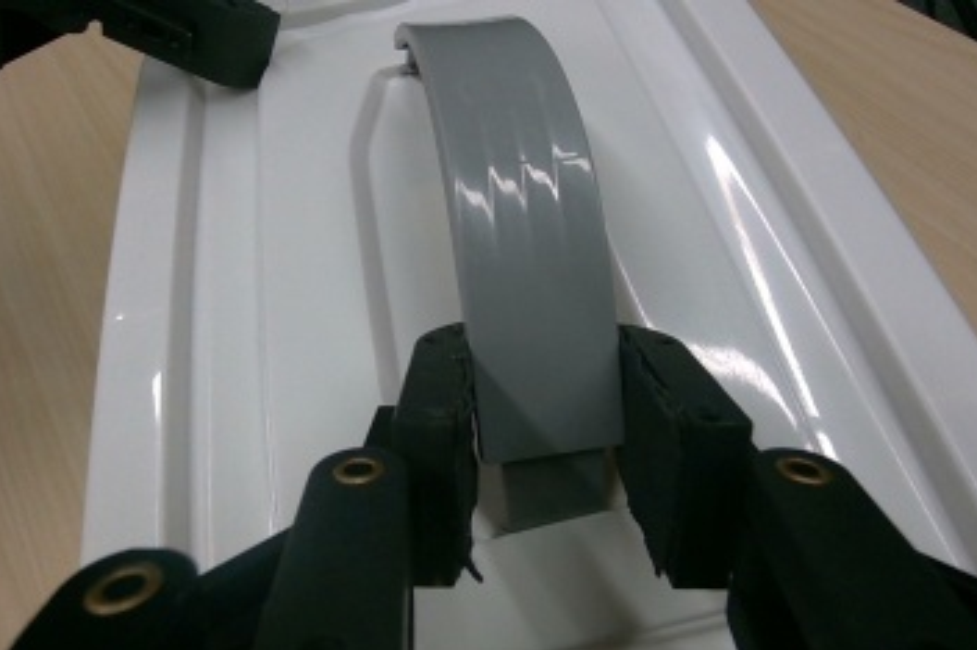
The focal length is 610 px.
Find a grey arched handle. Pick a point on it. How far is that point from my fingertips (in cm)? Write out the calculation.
Where the fingertips would meet: pixel (537, 368), depth ~ 11.2 cm
Grey arched handle: pixel (509, 131), depth ~ 9.3 cm
Ahead = object depth - fingertip depth = 9.3 - 11.2 = -1.9 cm
Right of the fingertips ~ -0.6 cm
Down from the fingertips ~ -3.8 cm
Distance = sqrt(ahead**2 + right**2 + down**2) = sqrt((-1.9)**2 + (-0.6)**2 + (-3.8)**2) = 4.3 cm
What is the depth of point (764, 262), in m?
0.14
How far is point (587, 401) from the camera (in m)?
0.09
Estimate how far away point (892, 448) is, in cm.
11.9
